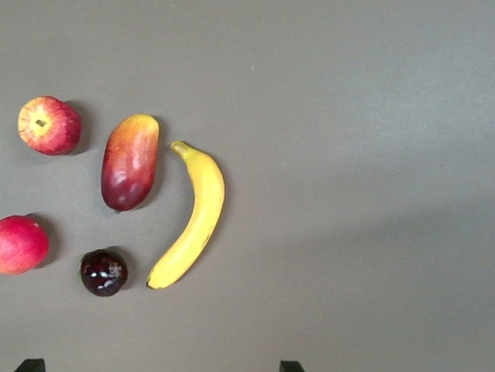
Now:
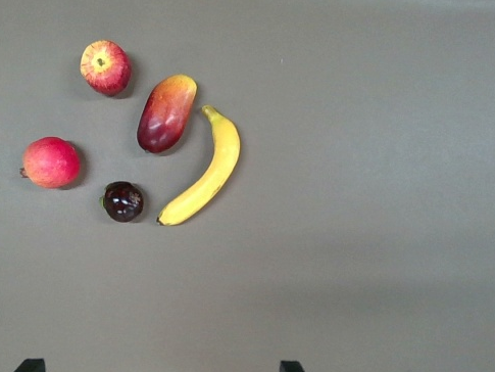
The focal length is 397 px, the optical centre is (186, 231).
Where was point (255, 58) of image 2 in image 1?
[221, 73]
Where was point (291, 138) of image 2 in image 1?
[283, 157]
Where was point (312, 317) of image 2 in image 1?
[351, 359]
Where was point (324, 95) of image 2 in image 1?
[312, 98]
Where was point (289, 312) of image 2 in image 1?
[322, 358]
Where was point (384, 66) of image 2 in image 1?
[379, 47]
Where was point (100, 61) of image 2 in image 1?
[40, 122]
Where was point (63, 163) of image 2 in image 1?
[26, 245]
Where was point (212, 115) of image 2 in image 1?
[184, 152]
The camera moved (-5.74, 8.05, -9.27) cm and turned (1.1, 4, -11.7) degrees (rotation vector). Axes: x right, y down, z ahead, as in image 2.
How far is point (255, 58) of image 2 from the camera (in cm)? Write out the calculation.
Match in image 1: (221, 73)
Lens distortion: small
With the camera's turn undone = (221, 73) rotated by (-1.1, -4, 11.7) degrees = (223, 90)
Disparity in x = 223 - 255 = -32 px
Pixels from centre = 223 - 186 = 37 px
Depth = (focal length · move right - pixels from centre · move ahead) / disparity = (397 · (-5.74) - 37 · (-9.27)) / (-32) = (-2278.78 - (-342.99)) / (-32) = -1935.79 / (-32) = 60.5 cm
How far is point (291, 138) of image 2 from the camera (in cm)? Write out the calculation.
Match in image 1: (283, 157)
Lens distortion: small
With the camera's turn undone = (283, 157) rotated by (-1.1, -4, 11.7) degrees = (266, 184)
Disparity in y = 184 - 138 = 46 px
Pixels from centre = 184 - 231 = -47 px
Depth = (focal length · move down - pixels from centre · move ahead) / disparity = (397 · 8.05 - (-47) · (-9.27)) / 46 = (3195.85 - 435.69) / 46 = 2760.16 / 46 = 60.0 cm
